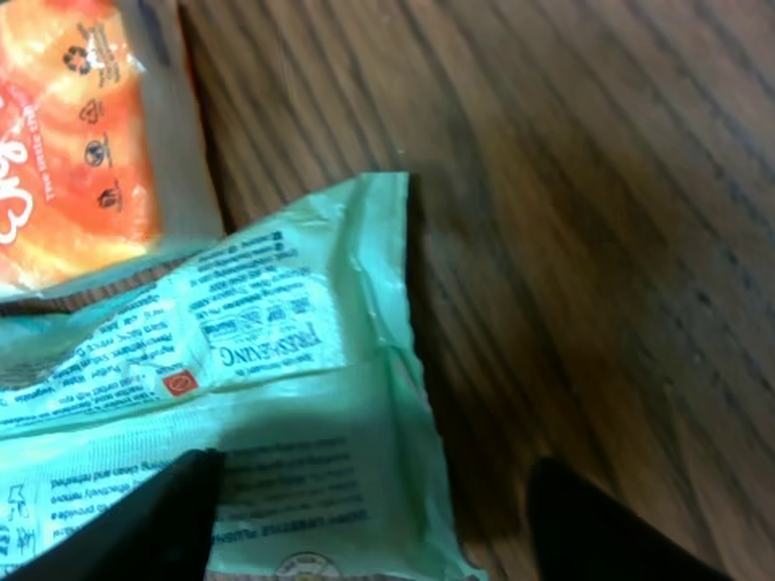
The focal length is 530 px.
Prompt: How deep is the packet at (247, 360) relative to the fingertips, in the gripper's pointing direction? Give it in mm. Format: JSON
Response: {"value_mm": 9}

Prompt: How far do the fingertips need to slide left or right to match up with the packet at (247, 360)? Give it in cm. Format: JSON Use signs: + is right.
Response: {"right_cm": -2.3}

